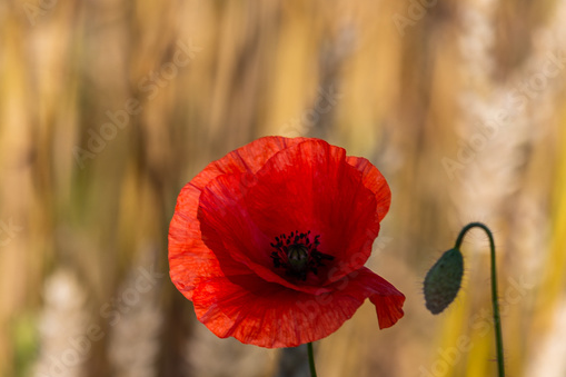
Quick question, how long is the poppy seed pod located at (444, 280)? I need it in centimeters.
2.0
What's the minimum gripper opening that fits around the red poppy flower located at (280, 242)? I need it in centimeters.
6.0
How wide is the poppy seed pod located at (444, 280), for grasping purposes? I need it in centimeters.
1.1
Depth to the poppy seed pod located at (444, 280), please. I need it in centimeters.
36.9
